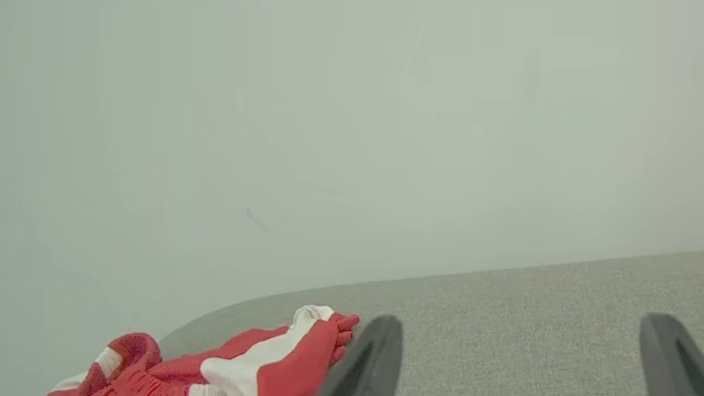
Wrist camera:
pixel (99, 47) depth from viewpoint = 69.9 centimeters
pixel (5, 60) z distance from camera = 72.8 centimeters
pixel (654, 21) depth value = 54.8 centimeters
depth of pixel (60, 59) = 71.3 centimeters
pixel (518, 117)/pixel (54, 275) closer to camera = pixel (518, 117)
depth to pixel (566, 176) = 60.3 centimeters
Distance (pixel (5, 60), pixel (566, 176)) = 58.4 centimeters
